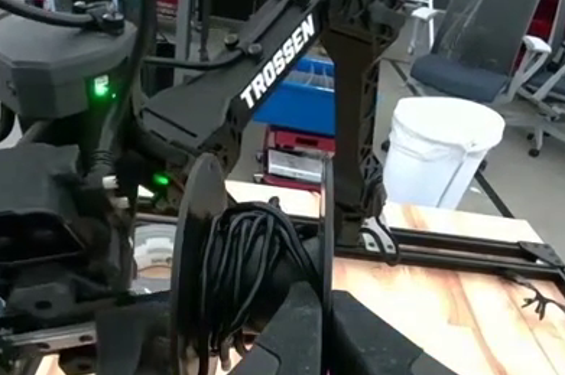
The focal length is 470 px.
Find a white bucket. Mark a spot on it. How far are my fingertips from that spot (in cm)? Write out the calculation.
Where the fingertips would meet: pixel (325, 306), depth ~ 10.9 cm
White bucket: pixel (445, 131), depth ~ 177.1 cm
Ahead = object depth - fingertip depth = 177.1 - 10.9 = 166.2 cm
Right of the fingertips ~ 62.0 cm
Down from the fingertips ~ -38.1 cm
Total distance = sqrt(ahead**2 + right**2 + down**2) = sqrt(166.2**2 + 62.0**2 + (-38.1)**2) = 181.4 cm
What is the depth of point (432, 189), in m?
1.904
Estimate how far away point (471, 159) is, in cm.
184.2
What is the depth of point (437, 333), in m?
0.624
